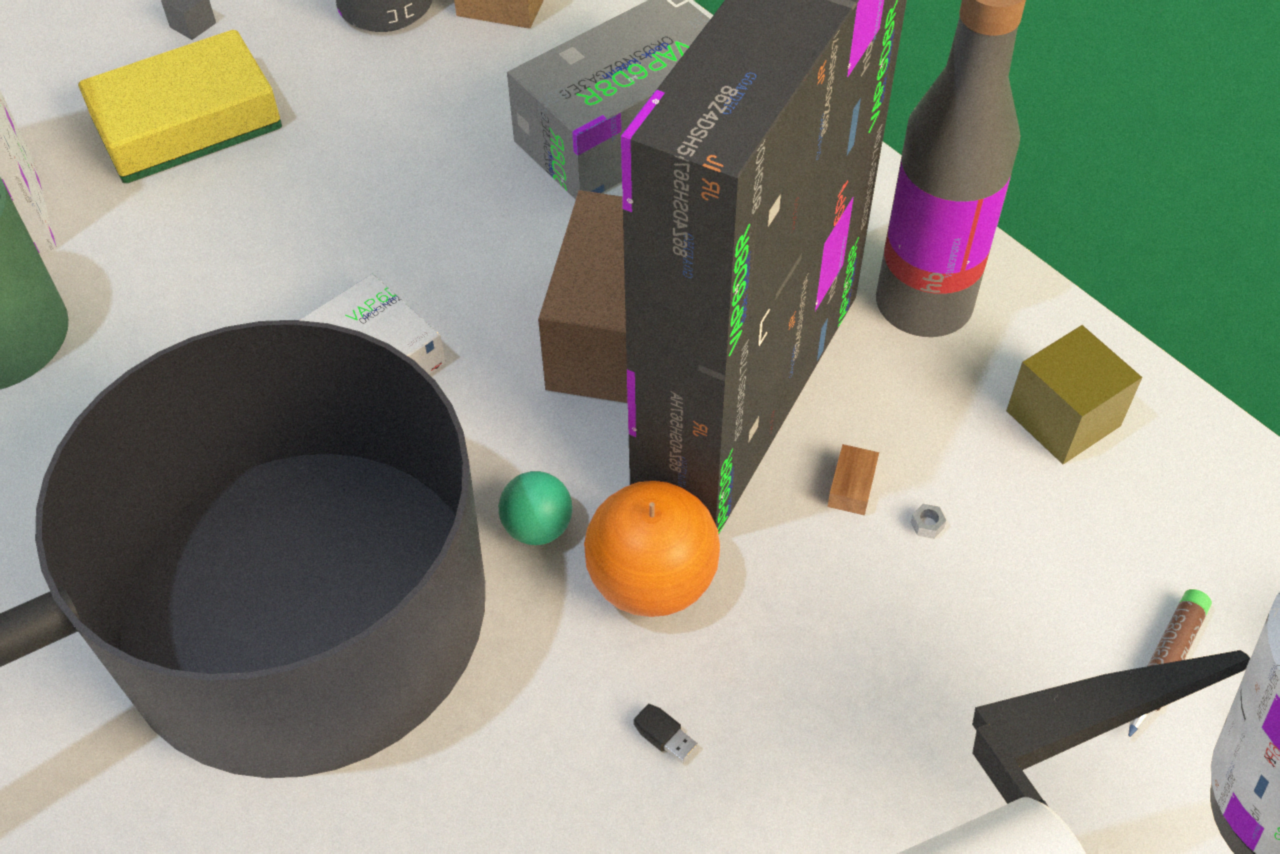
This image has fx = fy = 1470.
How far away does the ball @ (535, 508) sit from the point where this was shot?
76.7 cm.

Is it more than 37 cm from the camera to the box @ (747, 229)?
Yep.

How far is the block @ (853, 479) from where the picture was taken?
80.3 cm.

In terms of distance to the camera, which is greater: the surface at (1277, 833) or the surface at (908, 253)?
The surface at (908, 253).

